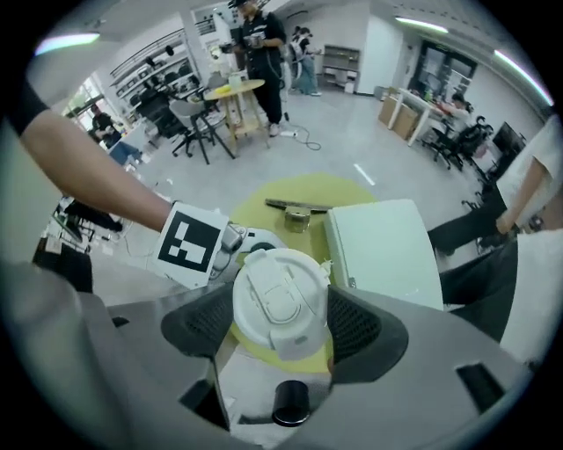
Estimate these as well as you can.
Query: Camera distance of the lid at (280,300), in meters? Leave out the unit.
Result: 0.087
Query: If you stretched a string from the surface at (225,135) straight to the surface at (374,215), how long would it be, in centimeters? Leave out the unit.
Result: 220.7
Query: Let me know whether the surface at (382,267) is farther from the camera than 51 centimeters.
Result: no
